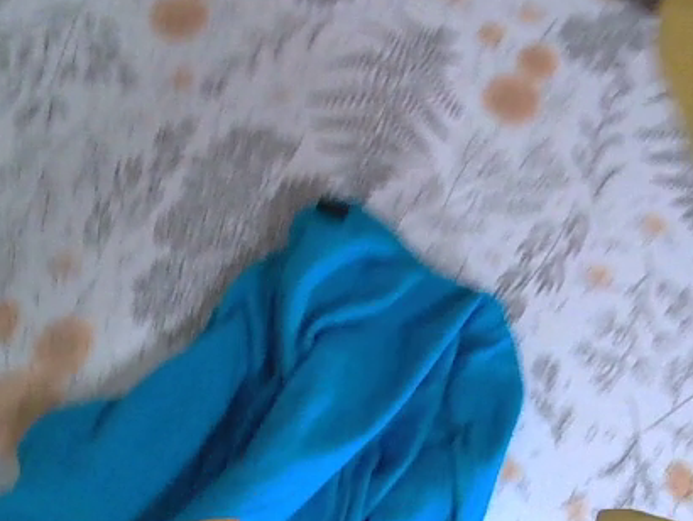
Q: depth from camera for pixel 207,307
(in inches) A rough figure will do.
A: 16 in.
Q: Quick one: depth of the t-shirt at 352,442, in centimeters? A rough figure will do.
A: 31 cm.
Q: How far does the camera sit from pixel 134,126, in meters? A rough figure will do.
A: 0.44 m.
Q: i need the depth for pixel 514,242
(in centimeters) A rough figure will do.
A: 42 cm.
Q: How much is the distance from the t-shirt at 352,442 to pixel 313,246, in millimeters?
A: 105 mm.
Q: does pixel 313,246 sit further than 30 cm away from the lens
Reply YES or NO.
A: YES.
